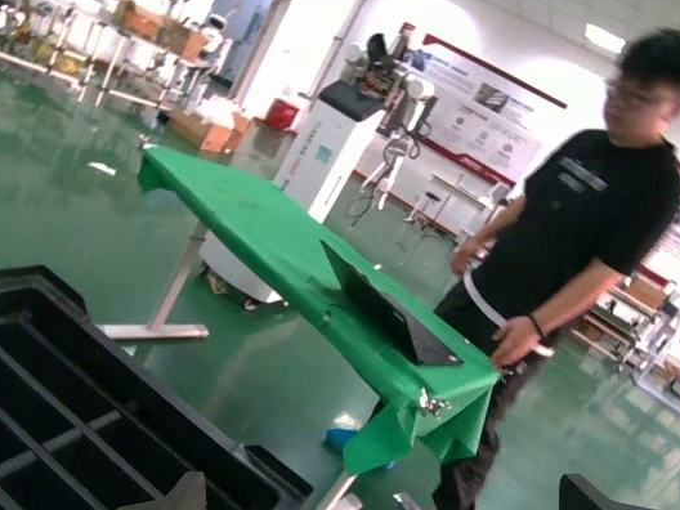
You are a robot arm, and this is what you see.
> I'd like the distance from the camera to the container at (32,402). A rough figure will do.
About 0.4 meters.
> What distance is the green table at (314,273) from the camera at? A rough figure will do.
About 1.3 meters.
> Estimate how far from the lens pixel (213,385) is. A rough figure will do.
About 1.9 meters.
> Checking: how far is pixel (325,157) from my camera right now? A rough figure will do.
About 2.5 meters.
> Determine whether pixel (214,292) is located at a distance greater than 4 meters from the camera. True or false?
False.
